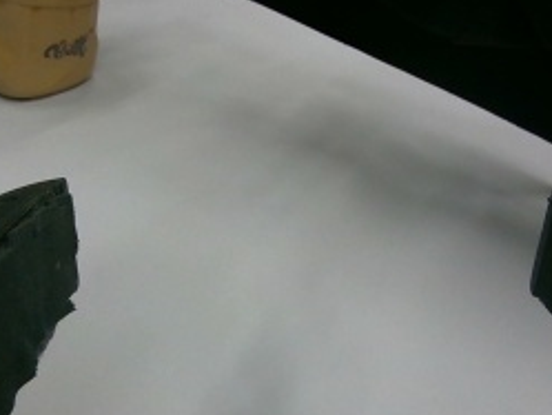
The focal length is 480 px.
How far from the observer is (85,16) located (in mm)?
288

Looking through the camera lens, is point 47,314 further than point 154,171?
No

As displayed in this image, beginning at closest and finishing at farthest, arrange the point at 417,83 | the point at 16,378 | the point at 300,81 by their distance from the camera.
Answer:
the point at 16,378
the point at 300,81
the point at 417,83

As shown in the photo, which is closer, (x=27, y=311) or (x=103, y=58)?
(x=27, y=311)

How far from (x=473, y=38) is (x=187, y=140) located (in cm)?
18.6

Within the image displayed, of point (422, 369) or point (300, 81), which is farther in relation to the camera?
point (300, 81)

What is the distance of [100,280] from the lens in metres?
0.211

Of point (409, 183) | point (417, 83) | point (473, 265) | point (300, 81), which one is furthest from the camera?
point (417, 83)

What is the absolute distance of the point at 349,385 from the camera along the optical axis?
212 mm

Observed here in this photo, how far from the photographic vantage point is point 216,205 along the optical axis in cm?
27.1

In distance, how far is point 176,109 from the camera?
13.16 inches

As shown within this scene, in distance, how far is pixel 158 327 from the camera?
0.665 feet

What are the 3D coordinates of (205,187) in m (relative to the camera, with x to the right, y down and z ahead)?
(-0.042, -0.012, 0.280)

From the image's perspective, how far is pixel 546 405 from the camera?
0.237 meters

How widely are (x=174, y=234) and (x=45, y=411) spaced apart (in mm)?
102

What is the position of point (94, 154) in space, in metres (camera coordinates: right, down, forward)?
(-0.105, -0.031, 0.273)

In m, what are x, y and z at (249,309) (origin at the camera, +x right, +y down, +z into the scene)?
(-0.013, 0.047, 0.225)

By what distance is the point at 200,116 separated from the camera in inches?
13.29

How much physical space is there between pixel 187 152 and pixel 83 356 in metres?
0.150

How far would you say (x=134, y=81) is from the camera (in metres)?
0.347

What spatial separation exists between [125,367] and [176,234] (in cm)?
7.7

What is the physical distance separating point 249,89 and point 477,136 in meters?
0.223
